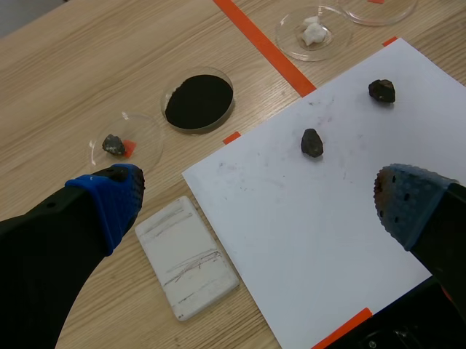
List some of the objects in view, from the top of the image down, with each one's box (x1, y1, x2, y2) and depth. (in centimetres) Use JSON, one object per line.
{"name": "clear petri dish", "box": [276, 0, 354, 61], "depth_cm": 34.9}
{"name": "white rock", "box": [302, 16, 320, 28], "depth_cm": 34.6}
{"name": "white rock", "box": [301, 23, 326, 46], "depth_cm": 33.7}
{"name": "white paper sheet", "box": [183, 39, 466, 349], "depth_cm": 28.1}
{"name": "clear petri dish", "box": [160, 67, 234, 135], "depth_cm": 33.6}
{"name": "black powder", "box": [165, 75, 233, 129], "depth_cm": 34.2}
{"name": "dark rock", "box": [368, 79, 395, 103], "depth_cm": 29.1}
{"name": "clear petri dish", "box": [87, 112, 163, 174], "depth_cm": 34.1}
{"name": "dark rock", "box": [301, 129, 323, 158], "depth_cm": 28.4}
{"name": "dark rock", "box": [102, 134, 125, 156], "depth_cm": 32.0}

